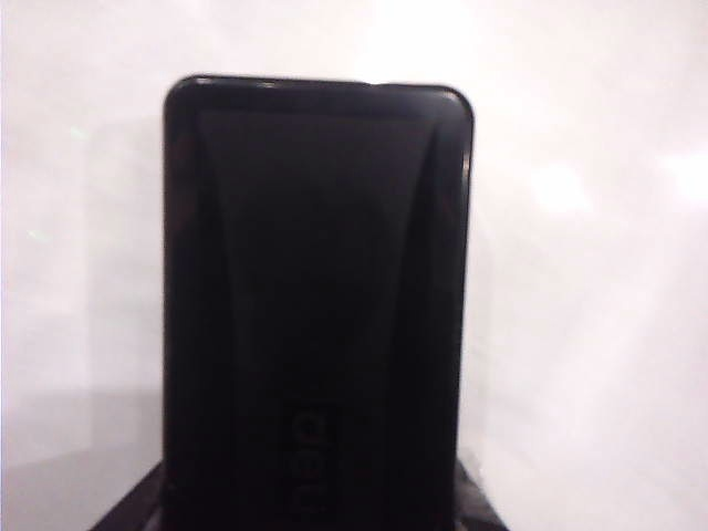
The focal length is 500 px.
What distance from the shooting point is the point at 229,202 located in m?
0.081

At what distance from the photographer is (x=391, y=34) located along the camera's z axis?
0.356ft

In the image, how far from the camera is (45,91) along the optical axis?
108 mm

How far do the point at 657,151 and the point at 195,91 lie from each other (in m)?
0.101

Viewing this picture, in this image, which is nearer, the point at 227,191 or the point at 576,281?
the point at 227,191

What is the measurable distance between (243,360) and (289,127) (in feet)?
0.129

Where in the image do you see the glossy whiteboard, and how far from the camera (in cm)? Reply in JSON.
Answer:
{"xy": [586, 278], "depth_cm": 11.7}

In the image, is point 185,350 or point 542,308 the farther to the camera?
point 542,308

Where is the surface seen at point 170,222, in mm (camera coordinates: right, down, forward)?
(-30, -6, 80)

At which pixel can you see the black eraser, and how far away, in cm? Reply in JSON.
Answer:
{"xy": [315, 298], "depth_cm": 8.5}

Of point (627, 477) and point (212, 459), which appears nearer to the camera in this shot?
point (212, 459)

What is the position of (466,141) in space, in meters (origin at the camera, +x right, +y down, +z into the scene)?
(0.017, -0.020, 0.083)

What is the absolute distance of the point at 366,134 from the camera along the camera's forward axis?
0.267ft

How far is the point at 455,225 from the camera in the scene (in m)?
0.084

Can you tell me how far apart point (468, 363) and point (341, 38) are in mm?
77

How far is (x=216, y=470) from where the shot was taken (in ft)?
0.282

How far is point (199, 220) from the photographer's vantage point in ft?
0.265

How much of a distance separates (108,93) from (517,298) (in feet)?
0.330

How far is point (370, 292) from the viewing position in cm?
8.5
